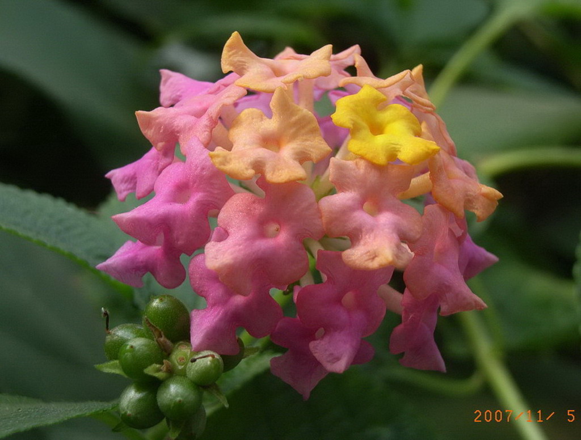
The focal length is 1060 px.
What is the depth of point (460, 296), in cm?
9.9
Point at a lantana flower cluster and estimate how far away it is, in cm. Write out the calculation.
Position in the image: (304, 210)
Edges: (147, 154), (478, 270)
Span in pixels = sqrt((478 - 147)^2 + (270 - 154)^2) = 351 px
True span: about 3.3 cm
Depth = focal length * true span / span in pixels = 1060 * 3.3 / 351 = 10.0 cm
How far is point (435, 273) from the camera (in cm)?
9.8
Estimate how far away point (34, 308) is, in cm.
13.6
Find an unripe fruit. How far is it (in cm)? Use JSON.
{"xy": [168, 317], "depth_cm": 10.2}
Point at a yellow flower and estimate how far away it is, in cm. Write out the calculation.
Position in the image: (381, 128)
Edges: (337, 102), (429, 156)
Span in pixels = sqrt((429 - 337)^2 + (156 - 102)^2) = 107 px
True span: about 1.0 cm
Depth = focal length * true span / span in pixels = 1060 * 1.0 / 107 = 9.9 cm
